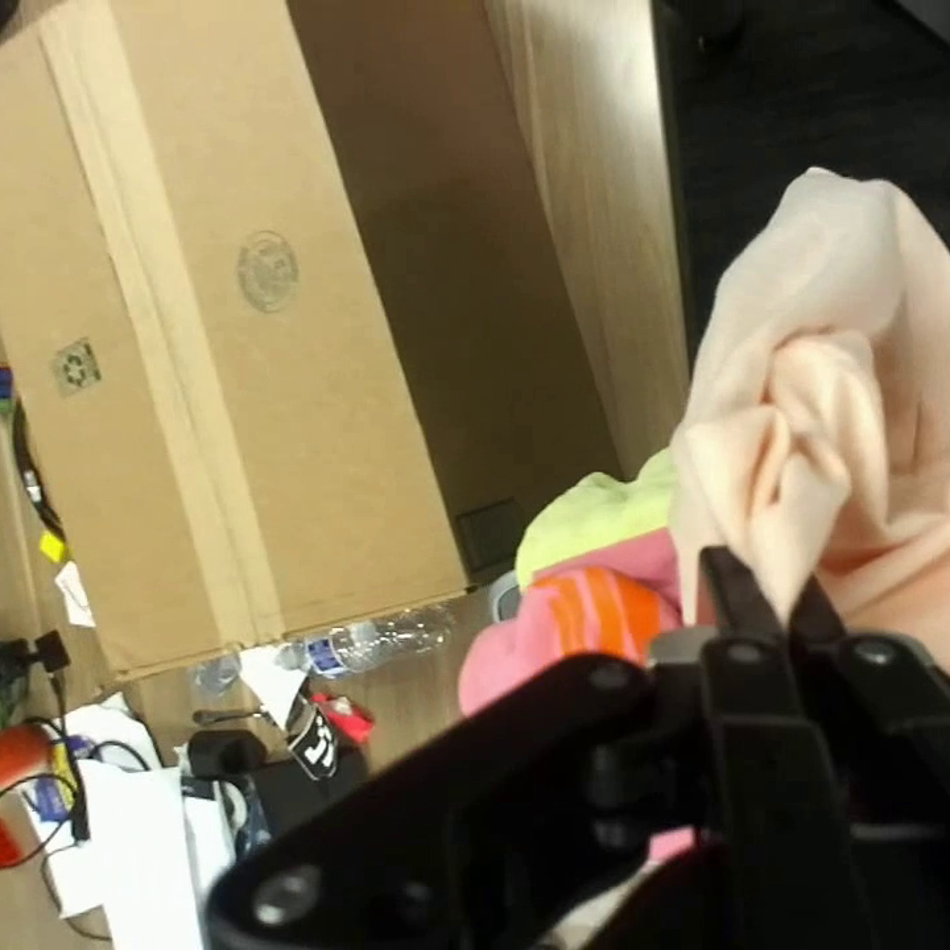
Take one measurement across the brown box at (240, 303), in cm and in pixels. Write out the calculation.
Real span ≈ 42.8 cm
Endpoints: (15, 371), (542, 213)
Span in pixels = sqrt((542 - 15)^2 + (371 - 213)^2) = 550 px
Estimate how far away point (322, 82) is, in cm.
59.1
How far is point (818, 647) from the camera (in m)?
0.14
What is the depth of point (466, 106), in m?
0.74
